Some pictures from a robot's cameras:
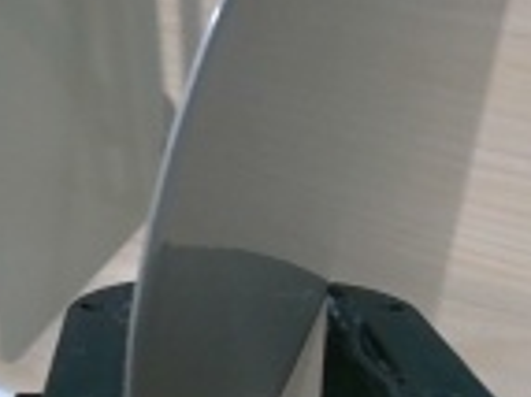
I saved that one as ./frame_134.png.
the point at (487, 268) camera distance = 28.9 centimeters
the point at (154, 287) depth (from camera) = 7.7 centimeters
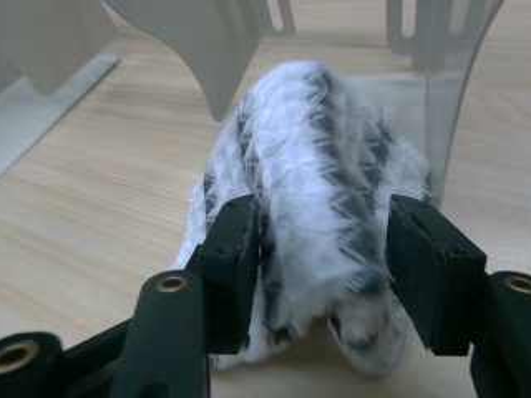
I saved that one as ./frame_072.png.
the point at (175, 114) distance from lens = 23.4 centimeters
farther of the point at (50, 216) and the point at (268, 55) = The point at (268, 55)
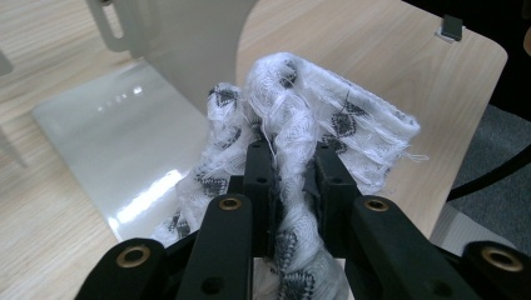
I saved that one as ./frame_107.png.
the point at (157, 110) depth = 18.9 centimeters
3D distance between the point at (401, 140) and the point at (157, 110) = 15.5 centimeters
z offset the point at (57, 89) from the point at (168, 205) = 4.0 centimeters
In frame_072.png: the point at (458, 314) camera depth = 6.8 centimeters
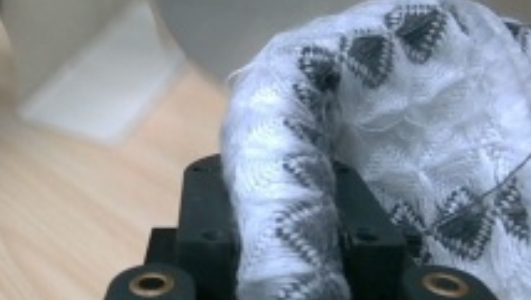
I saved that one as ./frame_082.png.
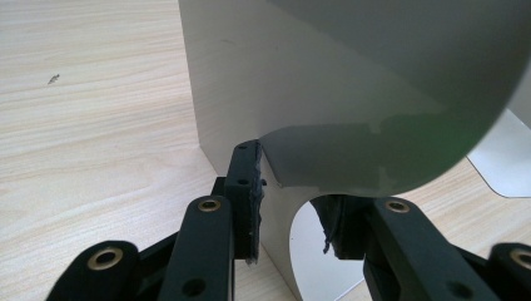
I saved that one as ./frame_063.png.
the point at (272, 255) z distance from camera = 14.9 centimeters
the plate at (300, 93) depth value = 7.7 centimeters
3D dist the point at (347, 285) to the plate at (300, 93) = 11.8 centimeters
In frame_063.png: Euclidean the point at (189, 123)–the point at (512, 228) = 24.7 centimeters
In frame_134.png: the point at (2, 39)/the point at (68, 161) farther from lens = The point at (68, 161)
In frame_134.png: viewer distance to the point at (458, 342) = 26.0 centimeters
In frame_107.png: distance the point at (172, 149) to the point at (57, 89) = 10.1 centimeters
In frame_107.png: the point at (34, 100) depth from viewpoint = 18.4 centimeters
